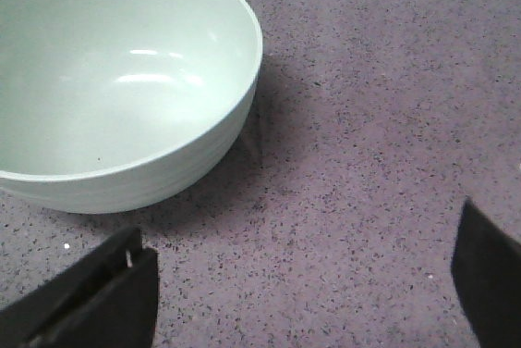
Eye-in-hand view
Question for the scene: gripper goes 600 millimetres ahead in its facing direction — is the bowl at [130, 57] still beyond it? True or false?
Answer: False
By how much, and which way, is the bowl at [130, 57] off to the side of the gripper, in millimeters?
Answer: Left by 136 millimetres
